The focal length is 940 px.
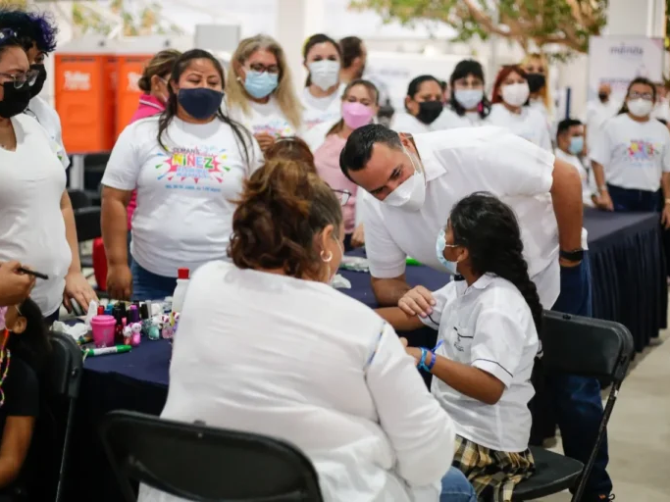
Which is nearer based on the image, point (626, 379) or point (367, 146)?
point (367, 146)

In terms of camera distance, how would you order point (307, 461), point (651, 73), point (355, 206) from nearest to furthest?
point (307, 461) < point (355, 206) < point (651, 73)

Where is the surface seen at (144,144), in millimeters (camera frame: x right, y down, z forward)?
(-608, -340, 2994)

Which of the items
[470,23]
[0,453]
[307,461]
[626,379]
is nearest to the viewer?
[307,461]

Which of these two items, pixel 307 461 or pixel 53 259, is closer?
pixel 307 461

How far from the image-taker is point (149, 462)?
1633 millimetres

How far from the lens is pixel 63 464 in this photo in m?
2.16

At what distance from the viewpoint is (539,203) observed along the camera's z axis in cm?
281

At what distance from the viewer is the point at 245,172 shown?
3028 mm

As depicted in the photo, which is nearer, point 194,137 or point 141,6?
point 194,137

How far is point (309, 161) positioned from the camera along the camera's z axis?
3.21 metres

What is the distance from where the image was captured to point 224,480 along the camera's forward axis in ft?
5.22

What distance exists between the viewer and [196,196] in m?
2.96

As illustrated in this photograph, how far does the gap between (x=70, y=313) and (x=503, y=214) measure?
1402 mm

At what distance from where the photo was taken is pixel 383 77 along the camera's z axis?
517 inches

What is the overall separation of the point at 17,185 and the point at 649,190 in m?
5.01

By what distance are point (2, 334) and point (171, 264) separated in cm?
89

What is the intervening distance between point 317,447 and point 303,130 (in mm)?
2886

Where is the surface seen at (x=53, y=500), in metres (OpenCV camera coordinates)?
(-0.71, 0.63, 2.35)

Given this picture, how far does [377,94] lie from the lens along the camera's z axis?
172 inches

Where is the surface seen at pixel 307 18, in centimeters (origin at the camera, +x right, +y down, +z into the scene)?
(-31, -264, 1061)

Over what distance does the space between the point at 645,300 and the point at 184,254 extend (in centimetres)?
299

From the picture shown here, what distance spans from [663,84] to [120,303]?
756 centimetres
